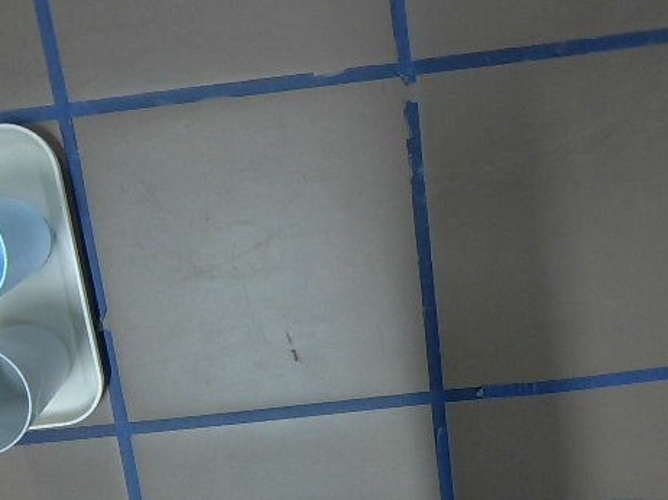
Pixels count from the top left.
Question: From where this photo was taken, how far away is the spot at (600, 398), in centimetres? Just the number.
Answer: 49.6

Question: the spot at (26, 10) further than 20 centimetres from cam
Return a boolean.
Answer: true

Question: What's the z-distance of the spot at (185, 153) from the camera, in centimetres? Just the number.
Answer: 47.9

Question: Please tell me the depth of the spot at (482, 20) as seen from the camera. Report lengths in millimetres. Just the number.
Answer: 457

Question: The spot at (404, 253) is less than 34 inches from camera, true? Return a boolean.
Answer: true

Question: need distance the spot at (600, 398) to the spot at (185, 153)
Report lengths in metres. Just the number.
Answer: 0.354

